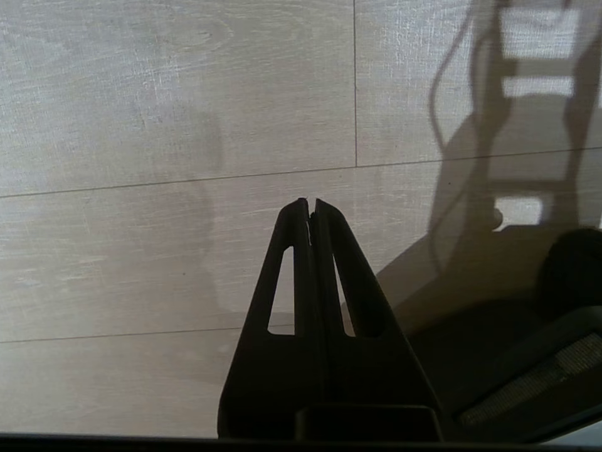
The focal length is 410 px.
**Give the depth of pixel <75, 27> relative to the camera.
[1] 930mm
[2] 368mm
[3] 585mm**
2

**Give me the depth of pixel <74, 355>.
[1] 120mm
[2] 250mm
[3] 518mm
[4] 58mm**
3

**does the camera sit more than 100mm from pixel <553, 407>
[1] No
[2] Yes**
2

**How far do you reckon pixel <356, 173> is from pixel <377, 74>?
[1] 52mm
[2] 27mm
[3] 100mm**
3

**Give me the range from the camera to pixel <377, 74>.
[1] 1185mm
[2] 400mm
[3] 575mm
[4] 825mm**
2

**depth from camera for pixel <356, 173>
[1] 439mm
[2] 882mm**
1

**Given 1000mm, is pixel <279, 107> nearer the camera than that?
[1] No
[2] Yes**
2

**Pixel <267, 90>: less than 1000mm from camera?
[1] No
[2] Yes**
2

